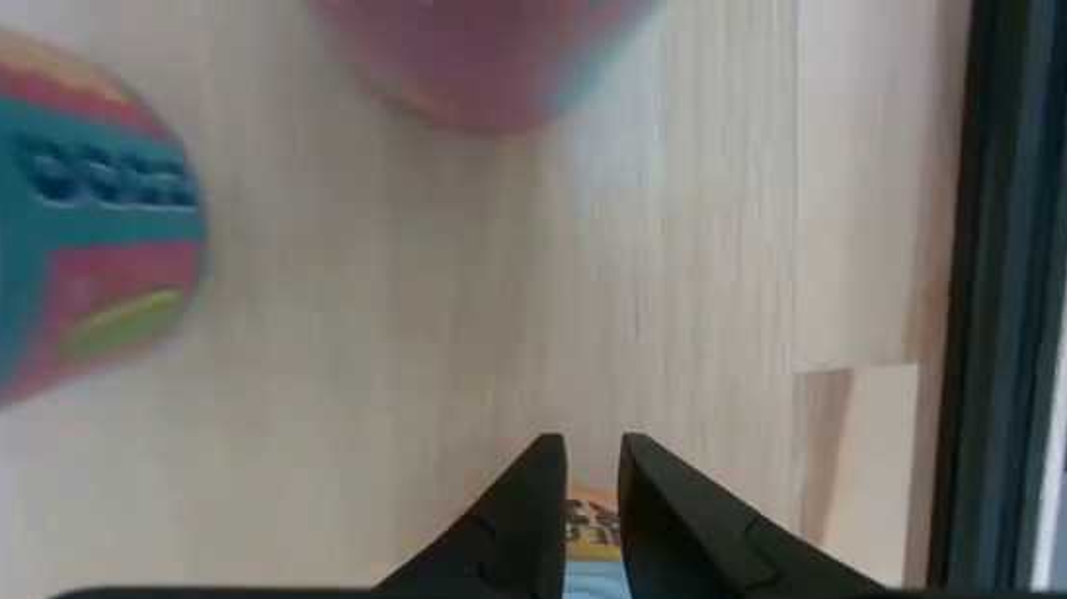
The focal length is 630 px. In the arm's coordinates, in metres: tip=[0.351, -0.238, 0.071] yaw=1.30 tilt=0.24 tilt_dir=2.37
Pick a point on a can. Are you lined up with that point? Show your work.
Can: pixel (55, 223)
Spot straight below the gripper: (558, 408)
Offset right in the picture ≈ -0.077 m
Offset up in the picture ≈ 0.041 m
Picture right, in the arm's axes = (cos(yaw), sin(yaw)) = (cos(1.30), sin(1.30)) = (0.267, 0.964)
Picture up, in the arm's axes = (-sin(yaw), cos(yaw)) = (-0.964, 0.267)
Move = offset right × picture right + offset up × picture up = -0.077 × (0.267, 0.964) + 0.041 × (-0.964, 0.267) = (-0.060, -0.063) m
New position = tip + move = (0.351, -0.238) + (-0.060, -0.063) = (0.291, -0.301) m
Length of the move = √((-0.060)² + (-0.063)²) = 0.087 m
Lined up (within 0.02 m)? 0.087 ≥ 0.02, so no
